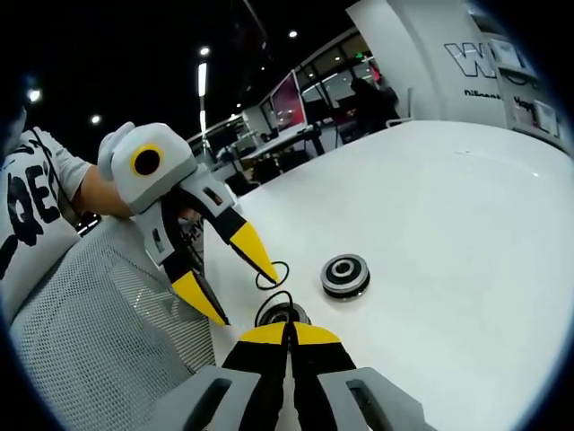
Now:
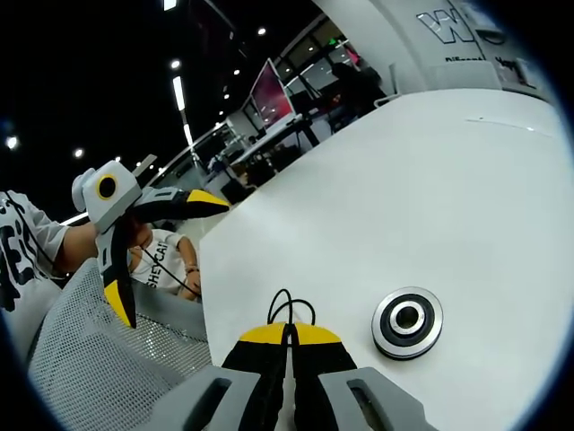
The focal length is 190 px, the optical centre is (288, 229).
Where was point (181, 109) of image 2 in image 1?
[201, 95]
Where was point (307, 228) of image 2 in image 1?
[296, 218]
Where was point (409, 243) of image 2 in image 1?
[364, 235]
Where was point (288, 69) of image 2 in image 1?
[311, 74]
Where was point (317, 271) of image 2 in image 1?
[297, 246]
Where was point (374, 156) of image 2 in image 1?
[363, 173]
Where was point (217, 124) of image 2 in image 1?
[233, 115]
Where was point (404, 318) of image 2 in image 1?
[343, 271]
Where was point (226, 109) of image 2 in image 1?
[244, 102]
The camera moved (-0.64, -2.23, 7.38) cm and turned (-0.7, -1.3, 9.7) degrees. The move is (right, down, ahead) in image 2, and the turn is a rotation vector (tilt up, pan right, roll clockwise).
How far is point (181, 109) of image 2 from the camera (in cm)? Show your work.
In image 1: (201, 95)
Lens distortion: too large to triangulate
Estimated depth ≈ 257.7 cm
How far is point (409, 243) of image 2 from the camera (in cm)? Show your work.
In image 1: (364, 235)
Lens distortion: too large to triangulate
Estimated depth ≈ 13.4 cm
